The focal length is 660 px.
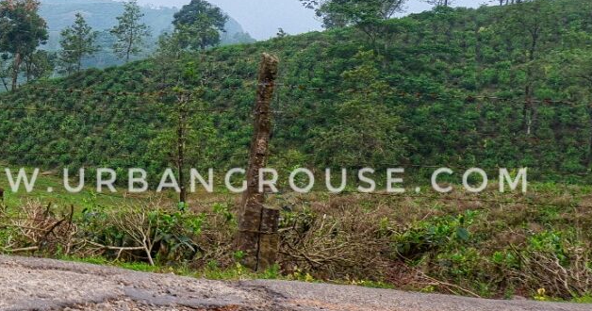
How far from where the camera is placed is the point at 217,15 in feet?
196

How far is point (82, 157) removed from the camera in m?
22.6

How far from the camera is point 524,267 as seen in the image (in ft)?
22.9

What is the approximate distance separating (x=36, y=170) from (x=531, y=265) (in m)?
5.40

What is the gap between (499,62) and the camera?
33.3 metres

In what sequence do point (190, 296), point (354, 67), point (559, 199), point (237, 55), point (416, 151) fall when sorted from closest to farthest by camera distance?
point (190, 296) → point (559, 199) → point (416, 151) → point (354, 67) → point (237, 55)

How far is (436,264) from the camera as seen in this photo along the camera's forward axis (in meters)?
7.22

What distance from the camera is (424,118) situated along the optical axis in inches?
1059

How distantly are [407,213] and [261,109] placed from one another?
272 inches

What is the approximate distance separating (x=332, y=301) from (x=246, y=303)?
0.69 metres

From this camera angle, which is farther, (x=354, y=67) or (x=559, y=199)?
(x=354, y=67)

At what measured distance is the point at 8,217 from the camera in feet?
21.4

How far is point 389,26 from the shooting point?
31786 mm

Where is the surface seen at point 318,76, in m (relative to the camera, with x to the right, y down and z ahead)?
(1.07, -3.94, 33.43)

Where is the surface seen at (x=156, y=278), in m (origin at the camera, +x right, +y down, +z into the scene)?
(-1.03, 0.91, 4.75)

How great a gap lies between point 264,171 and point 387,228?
2.02 m

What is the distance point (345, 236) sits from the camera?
7362 millimetres

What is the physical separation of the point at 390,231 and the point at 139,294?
410 cm

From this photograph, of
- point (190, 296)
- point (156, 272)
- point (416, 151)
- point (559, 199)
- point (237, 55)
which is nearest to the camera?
point (190, 296)

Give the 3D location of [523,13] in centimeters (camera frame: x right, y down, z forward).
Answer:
(1037, -650, 3178)

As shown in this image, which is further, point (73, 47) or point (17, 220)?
point (73, 47)

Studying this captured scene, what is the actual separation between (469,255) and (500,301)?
2.07 metres
